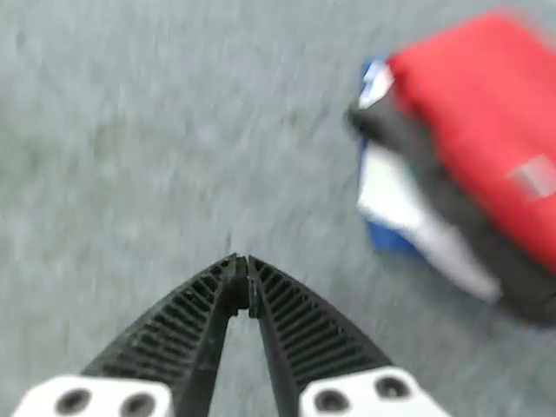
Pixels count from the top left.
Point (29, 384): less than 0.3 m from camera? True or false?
true
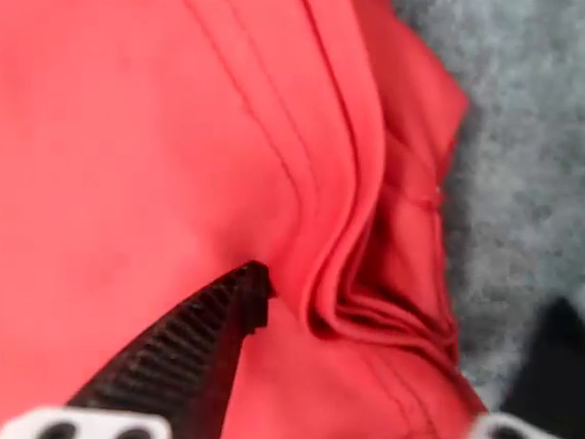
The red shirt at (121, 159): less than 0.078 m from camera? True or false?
false
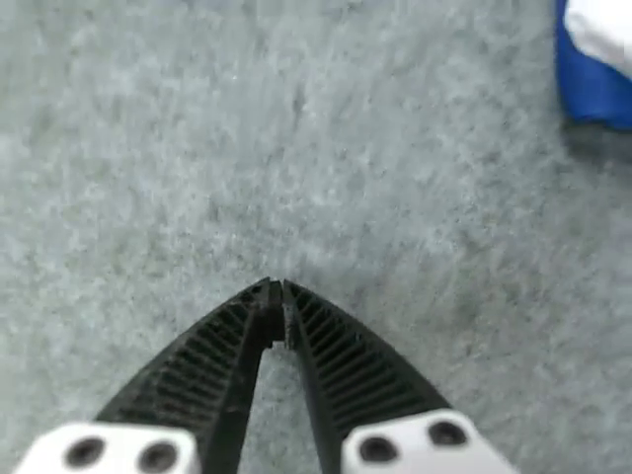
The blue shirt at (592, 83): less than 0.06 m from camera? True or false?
false
